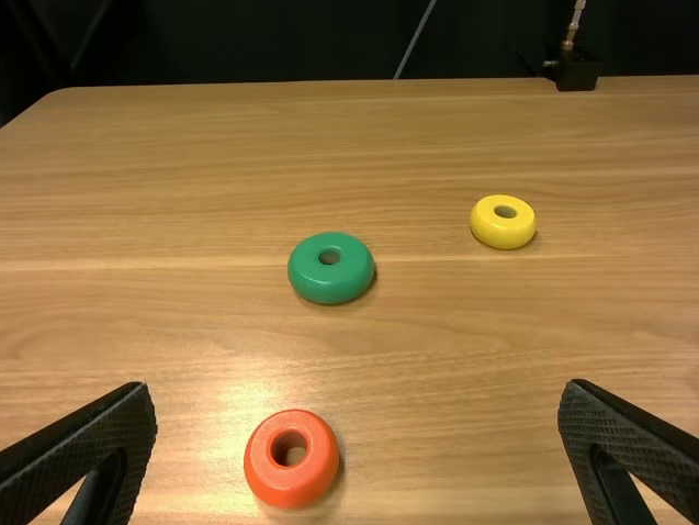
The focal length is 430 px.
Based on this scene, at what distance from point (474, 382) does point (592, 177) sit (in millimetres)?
257

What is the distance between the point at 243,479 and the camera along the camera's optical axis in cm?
20.2

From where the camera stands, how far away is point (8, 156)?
17.38 inches

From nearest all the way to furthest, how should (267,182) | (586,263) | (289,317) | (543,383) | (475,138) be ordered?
(543,383), (289,317), (586,263), (267,182), (475,138)

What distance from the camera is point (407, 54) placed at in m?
0.585

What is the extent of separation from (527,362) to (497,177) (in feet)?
0.660

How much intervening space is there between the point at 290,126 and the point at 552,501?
1.356ft

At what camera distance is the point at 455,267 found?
0.999 feet

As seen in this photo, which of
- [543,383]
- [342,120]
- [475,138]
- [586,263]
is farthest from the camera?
[342,120]

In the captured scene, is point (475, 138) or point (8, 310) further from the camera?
point (475, 138)

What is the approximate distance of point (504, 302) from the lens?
27.9 cm

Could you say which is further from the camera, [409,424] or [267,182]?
[267,182]

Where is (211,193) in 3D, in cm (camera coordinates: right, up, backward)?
(-12.3, 6.1, -38.1)

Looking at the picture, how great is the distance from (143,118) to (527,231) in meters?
0.444

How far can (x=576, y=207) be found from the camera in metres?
0.353

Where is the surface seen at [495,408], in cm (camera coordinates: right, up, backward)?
(7.7, -7.7, -22.5)

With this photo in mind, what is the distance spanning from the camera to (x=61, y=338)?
0.873 ft

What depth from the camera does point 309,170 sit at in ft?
1.326

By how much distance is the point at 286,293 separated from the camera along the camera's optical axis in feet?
0.949

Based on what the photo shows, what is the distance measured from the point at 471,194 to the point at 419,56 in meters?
0.313

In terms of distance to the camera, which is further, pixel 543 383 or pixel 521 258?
pixel 521 258

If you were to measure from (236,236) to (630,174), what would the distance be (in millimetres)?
356

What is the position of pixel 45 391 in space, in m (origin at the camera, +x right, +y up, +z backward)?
(-0.170, -0.072, -0.239)
